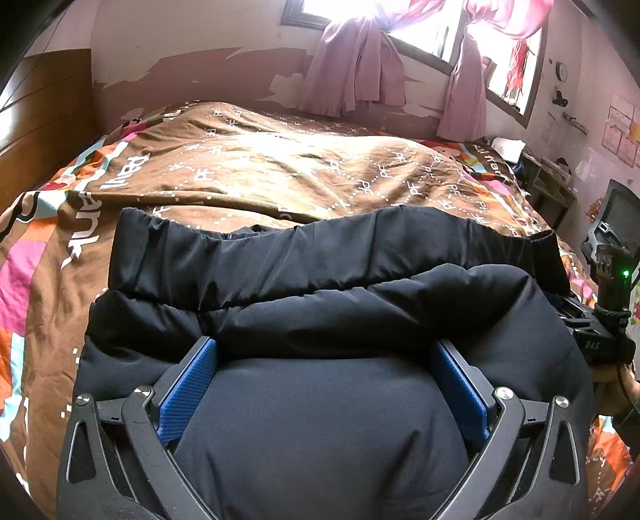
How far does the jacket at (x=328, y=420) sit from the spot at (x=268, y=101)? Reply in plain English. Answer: The spot at (x=268, y=101) and the jacket at (x=328, y=420) sit about 44.0 inches from each other.
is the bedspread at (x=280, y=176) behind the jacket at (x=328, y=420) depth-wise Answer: yes
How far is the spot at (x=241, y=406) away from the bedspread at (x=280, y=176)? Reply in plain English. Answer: The spot at (x=241, y=406) and the bedspread at (x=280, y=176) sit about 12.0 inches from each other.
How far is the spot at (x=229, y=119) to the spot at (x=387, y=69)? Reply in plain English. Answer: The vector from the spot at (x=229, y=119) to the spot at (x=387, y=69) has a length of 29.9 inches.
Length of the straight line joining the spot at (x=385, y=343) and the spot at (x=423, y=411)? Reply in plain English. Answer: The segment joining the spot at (x=385, y=343) and the spot at (x=423, y=411) has a length of 1.5 inches.
